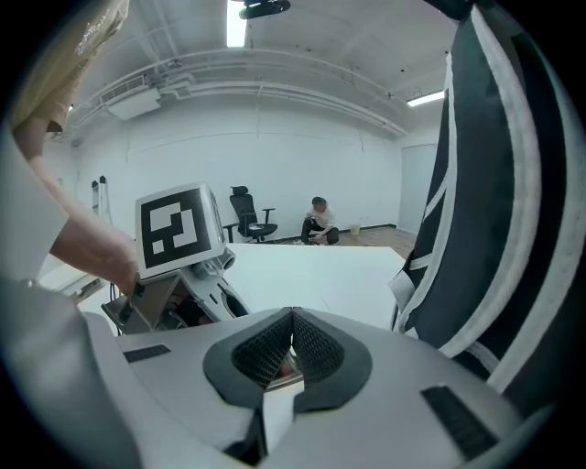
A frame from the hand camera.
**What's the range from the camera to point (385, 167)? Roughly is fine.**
I'd say 3.3 m.

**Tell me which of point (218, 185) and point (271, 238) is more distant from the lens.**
I think point (271, 238).

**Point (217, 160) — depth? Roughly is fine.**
About 2.1 m.

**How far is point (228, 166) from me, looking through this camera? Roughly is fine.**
2.2 m or so.

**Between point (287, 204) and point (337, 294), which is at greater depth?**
Point (287, 204), by depth.

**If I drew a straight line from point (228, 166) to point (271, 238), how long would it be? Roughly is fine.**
Looks like 1.6 m.

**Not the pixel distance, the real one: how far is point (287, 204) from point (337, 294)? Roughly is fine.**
The distance is about 2.6 m.

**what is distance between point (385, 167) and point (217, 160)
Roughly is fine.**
Roughly 4.2 m in a straight line.

